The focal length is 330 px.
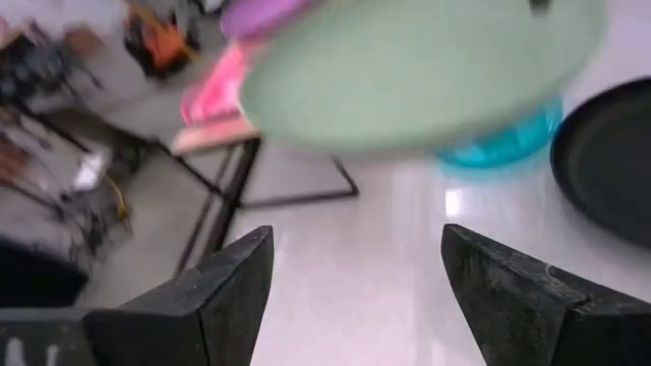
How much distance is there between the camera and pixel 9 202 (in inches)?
105.40

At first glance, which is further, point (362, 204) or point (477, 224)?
point (362, 204)

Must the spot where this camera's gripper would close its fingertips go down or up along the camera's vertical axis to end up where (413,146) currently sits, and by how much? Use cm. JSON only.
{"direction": "up", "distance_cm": 3.6}

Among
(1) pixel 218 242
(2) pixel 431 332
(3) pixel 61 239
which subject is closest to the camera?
(2) pixel 431 332

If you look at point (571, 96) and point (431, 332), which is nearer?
point (431, 332)

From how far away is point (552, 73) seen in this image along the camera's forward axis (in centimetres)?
14.8

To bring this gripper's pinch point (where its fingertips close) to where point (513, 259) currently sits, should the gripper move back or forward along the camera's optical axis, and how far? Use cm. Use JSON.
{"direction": "back", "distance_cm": 3.2}

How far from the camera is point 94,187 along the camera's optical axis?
241.5 centimetres

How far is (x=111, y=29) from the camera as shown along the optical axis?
3.88 meters

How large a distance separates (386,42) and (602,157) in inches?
9.82

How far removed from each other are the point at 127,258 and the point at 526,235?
7.215 ft

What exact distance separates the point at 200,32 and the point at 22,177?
221.8 cm

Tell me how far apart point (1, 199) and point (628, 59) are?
387.2cm

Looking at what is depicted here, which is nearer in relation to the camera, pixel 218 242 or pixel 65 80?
pixel 218 242

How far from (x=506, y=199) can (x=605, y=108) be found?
0.14 m

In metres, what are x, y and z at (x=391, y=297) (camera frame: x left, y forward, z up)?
(-0.064, 0.336, -0.113)

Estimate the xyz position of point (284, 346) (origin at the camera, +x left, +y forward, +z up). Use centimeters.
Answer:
(4.8, 35.5, -17.3)

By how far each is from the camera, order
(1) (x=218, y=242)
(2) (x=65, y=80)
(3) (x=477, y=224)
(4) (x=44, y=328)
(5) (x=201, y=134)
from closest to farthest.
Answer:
(4) (x=44, y=328) < (3) (x=477, y=224) < (5) (x=201, y=134) < (1) (x=218, y=242) < (2) (x=65, y=80)

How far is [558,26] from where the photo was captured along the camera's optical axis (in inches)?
6.76

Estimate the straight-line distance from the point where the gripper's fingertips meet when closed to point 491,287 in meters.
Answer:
0.04

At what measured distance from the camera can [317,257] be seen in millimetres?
402

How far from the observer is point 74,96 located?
3.69 metres

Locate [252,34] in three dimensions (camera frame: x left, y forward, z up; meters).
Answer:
(0.106, 0.459, 0.214)

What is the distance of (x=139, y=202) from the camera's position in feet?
7.49

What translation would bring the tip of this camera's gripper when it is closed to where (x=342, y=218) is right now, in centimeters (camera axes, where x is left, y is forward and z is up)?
(-0.8, 31.3, -2.1)

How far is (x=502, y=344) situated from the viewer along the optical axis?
0.08m
